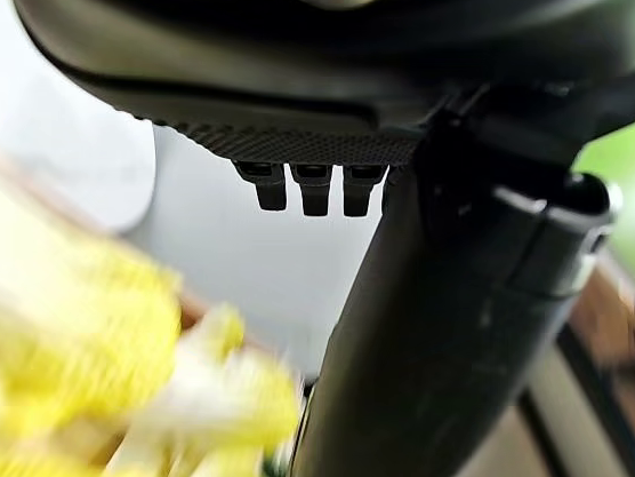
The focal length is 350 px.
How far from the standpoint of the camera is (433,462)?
6.9 centimetres

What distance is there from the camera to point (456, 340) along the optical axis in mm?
58

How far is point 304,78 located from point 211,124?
0.022 m

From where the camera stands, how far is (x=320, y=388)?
0.086 meters

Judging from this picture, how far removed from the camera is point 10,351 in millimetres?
167

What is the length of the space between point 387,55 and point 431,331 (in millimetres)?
44

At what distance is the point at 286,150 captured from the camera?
0.078 metres

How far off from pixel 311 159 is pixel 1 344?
0.584 feet

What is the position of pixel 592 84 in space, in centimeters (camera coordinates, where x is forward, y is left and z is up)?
(4.5, -3.7, 2.1)

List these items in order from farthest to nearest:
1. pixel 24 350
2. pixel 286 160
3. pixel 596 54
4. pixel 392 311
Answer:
pixel 24 350, pixel 286 160, pixel 392 311, pixel 596 54

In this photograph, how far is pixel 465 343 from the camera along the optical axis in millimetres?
58

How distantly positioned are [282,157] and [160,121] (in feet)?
0.090

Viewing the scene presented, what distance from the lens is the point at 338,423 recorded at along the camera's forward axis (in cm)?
7.9

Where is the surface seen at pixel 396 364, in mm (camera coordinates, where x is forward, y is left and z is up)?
(64, -15, -24)

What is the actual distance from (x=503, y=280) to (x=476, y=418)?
0.097 ft

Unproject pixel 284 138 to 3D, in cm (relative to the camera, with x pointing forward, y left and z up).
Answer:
(7.0, 0.6, 1.9)

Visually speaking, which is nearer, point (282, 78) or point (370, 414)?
point (282, 78)

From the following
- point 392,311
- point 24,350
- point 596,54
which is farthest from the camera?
point 24,350

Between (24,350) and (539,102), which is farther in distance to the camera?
(24,350)

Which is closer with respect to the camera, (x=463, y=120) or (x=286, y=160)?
(x=463, y=120)

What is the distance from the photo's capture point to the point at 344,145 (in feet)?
0.235

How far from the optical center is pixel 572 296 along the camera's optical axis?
5.1 centimetres
